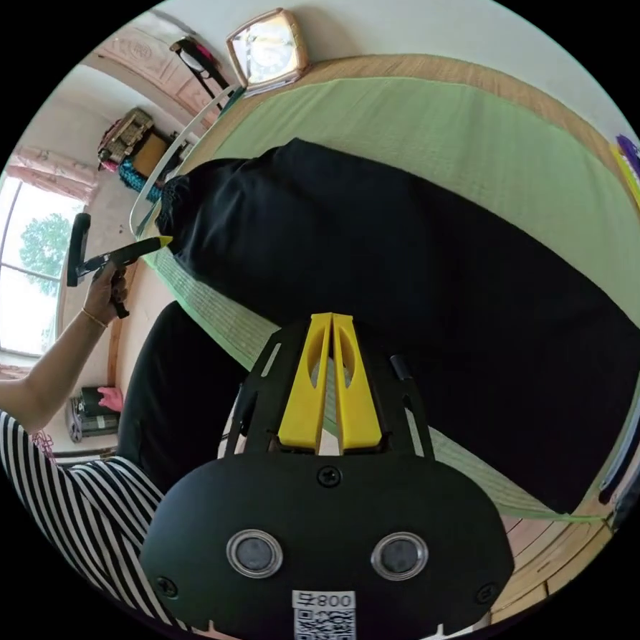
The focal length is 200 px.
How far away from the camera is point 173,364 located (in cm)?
30.5

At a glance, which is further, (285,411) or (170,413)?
(170,413)

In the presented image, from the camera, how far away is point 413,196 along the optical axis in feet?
0.667

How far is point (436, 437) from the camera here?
6.51 inches

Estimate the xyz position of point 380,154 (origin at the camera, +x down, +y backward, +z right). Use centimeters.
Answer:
(-25.9, -24.3, 9.2)

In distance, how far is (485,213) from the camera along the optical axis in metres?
0.169

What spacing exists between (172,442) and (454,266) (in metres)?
0.474

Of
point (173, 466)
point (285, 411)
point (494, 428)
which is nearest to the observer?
point (285, 411)

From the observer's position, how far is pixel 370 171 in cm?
23.0

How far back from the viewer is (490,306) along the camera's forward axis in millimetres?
161

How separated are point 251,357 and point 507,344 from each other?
30.5cm

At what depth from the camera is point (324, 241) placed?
9.64 inches

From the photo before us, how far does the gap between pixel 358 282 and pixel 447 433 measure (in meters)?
0.191

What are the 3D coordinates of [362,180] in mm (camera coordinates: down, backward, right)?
(-189, -232, 56)

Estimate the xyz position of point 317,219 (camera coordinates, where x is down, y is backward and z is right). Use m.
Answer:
(-0.135, -0.252, -0.005)

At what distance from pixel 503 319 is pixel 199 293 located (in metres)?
0.444

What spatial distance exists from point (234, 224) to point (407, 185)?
0.280 meters

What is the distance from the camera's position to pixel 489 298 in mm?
162

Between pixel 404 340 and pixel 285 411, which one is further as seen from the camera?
pixel 404 340

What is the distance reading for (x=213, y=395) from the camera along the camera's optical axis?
0.312 meters

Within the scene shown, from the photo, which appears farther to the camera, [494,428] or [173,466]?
[173,466]

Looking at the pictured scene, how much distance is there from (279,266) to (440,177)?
10.04 inches

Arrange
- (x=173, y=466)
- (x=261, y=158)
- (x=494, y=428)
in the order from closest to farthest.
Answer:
(x=494, y=428) → (x=173, y=466) → (x=261, y=158)
